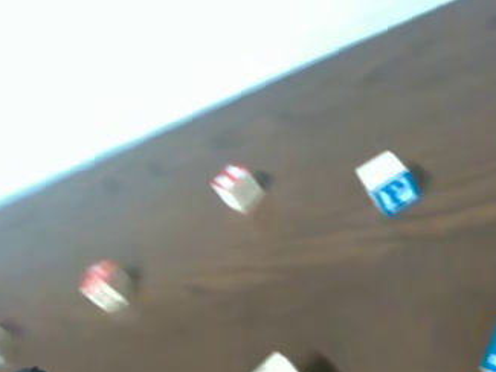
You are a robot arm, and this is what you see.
The white cube at <104, 287> measures 2 inches across.
